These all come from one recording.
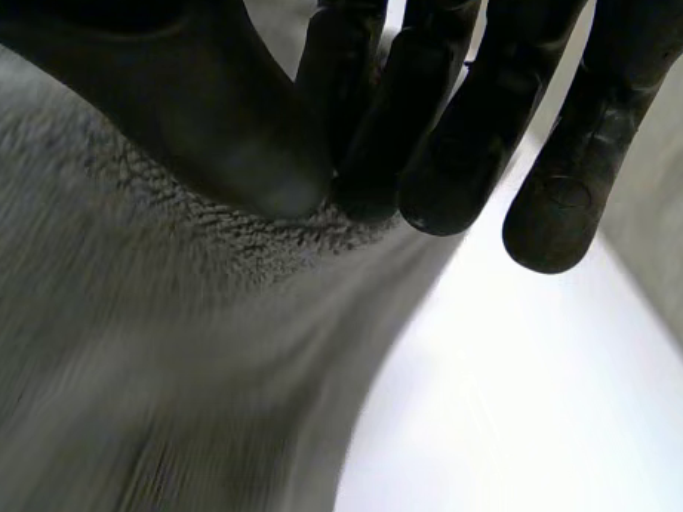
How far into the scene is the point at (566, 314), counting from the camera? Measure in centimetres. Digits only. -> 52.7
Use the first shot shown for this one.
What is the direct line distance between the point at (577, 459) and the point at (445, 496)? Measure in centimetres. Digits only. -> 14.4
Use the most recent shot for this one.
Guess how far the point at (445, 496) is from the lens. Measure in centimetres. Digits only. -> 32.4
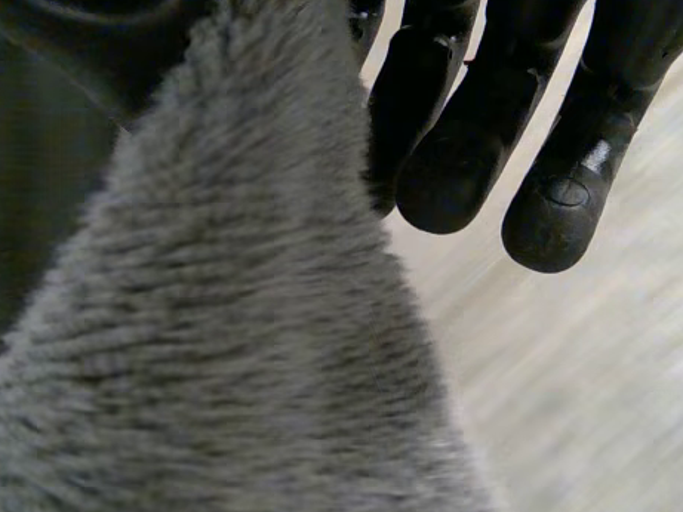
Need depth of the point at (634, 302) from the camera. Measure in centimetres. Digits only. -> 55.2
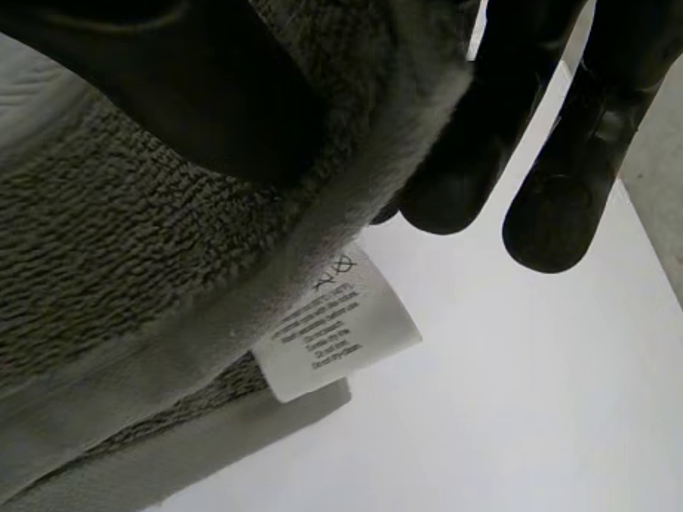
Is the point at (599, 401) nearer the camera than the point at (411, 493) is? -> no
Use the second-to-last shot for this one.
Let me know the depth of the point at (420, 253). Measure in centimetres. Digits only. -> 62.0
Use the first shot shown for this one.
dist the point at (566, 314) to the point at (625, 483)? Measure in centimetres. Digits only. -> 15.5
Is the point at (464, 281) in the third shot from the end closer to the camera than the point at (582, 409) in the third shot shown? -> no
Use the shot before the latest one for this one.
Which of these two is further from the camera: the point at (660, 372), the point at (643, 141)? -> point at (643, 141)
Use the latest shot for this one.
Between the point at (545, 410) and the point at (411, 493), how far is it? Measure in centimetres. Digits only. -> 13.0
